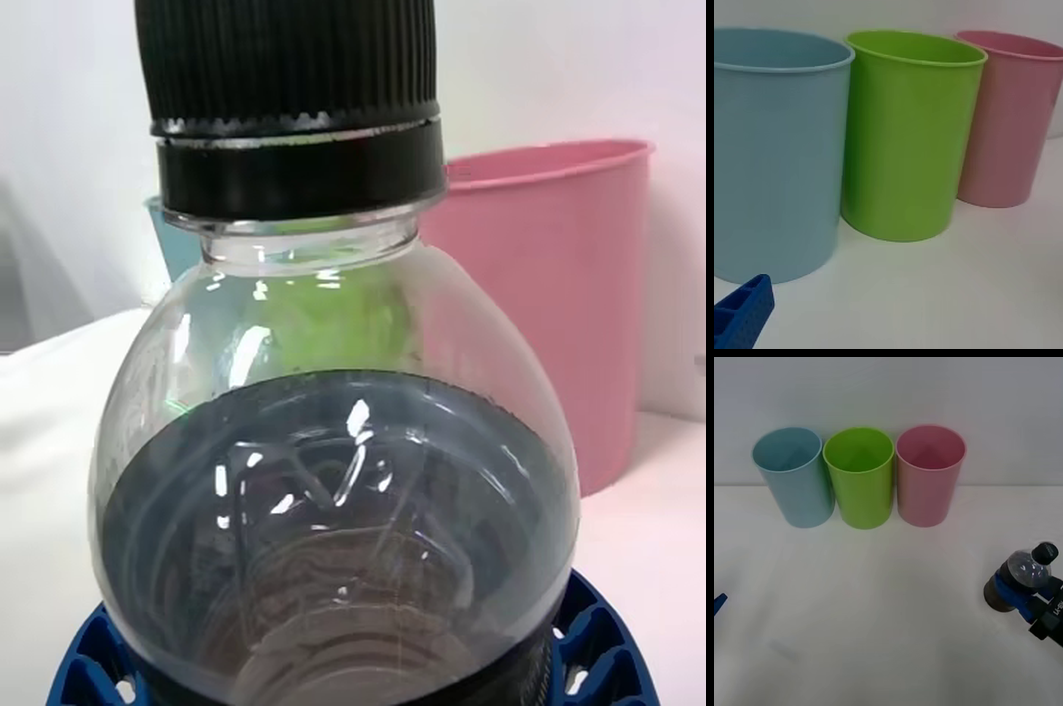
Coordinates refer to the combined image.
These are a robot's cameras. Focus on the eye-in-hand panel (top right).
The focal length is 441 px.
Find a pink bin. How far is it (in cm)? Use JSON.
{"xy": [1007, 120], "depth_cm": 58.5}
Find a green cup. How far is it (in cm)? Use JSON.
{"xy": [905, 135], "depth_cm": 47.5}
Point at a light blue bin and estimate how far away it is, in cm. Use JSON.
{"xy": [755, 153], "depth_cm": 37.9}
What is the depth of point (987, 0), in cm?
66.9
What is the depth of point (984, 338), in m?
0.411
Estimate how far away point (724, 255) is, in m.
0.420
